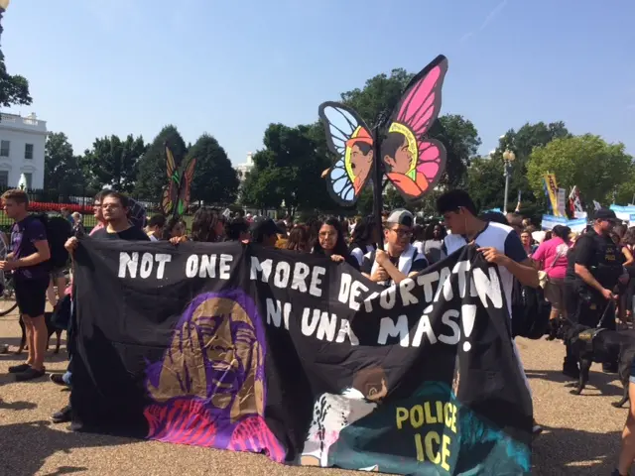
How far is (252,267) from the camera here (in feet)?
13.0

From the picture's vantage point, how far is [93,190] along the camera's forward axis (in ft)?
206

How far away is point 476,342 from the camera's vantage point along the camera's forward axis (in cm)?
331

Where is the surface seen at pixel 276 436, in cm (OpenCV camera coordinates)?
(-30, 143, 371)

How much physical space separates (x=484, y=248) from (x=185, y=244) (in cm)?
230

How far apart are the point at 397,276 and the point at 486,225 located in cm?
71

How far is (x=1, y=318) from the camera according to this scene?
8547 mm

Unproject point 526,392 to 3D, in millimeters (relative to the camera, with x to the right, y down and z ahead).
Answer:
(1310, 968, 3236)

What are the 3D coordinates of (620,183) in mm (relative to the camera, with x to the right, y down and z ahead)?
(31336, -5590, 53344)

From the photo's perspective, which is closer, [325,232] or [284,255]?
[284,255]

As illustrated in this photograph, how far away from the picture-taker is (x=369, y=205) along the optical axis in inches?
1884

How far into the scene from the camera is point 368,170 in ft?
17.3

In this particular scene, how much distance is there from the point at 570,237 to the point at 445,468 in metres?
6.89

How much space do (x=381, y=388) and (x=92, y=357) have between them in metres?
2.34

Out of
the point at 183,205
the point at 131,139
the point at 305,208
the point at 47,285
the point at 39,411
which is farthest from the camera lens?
the point at 131,139

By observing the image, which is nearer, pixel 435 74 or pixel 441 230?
pixel 435 74

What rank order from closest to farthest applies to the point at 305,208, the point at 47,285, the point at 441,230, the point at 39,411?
the point at 39,411 → the point at 47,285 → the point at 441,230 → the point at 305,208

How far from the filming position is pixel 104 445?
12.6ft

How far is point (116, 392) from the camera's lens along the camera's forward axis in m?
4.11

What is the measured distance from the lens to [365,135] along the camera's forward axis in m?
5.30

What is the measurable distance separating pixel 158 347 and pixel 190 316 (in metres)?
0.36

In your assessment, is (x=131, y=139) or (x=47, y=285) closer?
(x=47, y=285)

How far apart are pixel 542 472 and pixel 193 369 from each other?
264 cm
